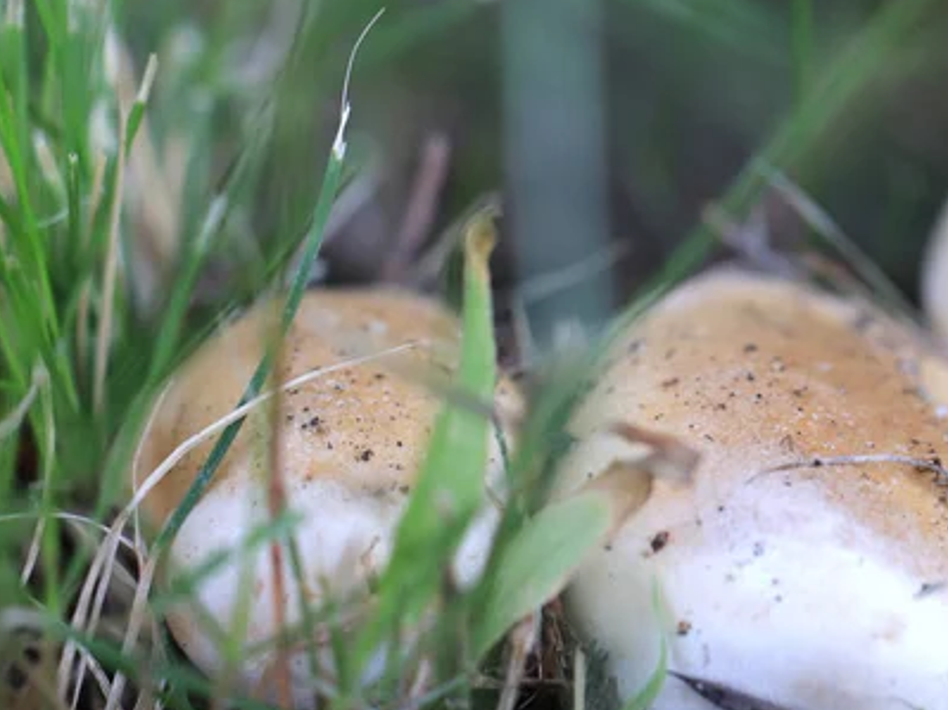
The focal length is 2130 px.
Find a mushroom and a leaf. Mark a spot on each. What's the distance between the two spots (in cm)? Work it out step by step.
Mushroom: at (317, 468), depth ≈ 30.0 cm
Leaf: at (445, 461), depth ≈ 26.9 cm
Difference in the image plane ≈ 1.6 cm
Depth difference = 30.0 − 26.9 = 3.1 cm
Distance = √(difference in the image plane² + depth difference²) = √(1.6² + 3.1²) = 3.5 cm
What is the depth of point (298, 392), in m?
0.32
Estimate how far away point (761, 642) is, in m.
0.29
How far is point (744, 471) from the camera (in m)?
0.30
